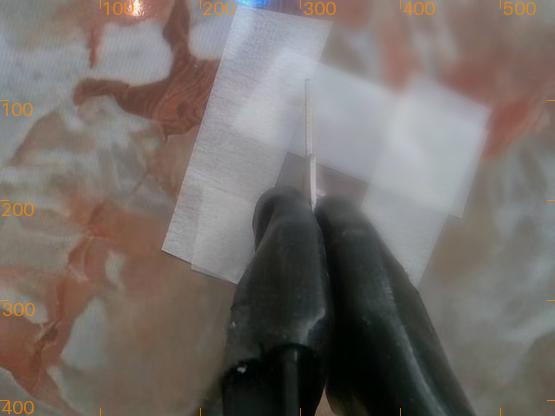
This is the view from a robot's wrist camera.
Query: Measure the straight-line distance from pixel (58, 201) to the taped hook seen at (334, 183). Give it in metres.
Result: 0.108 metres
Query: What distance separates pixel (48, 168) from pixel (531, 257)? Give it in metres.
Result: 0.196 metres
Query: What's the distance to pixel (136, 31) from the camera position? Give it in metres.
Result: 0.126 metres
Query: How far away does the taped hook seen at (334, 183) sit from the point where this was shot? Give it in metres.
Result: 0.134 metres
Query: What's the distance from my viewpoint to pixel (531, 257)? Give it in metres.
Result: 0.141 metres
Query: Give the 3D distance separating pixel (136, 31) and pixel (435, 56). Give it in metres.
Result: 0.110 metres
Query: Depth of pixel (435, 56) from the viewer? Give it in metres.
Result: 0.128 metres
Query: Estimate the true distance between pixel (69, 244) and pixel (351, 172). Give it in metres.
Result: 0.115 metres
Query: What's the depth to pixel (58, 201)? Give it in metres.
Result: 0.136 metres
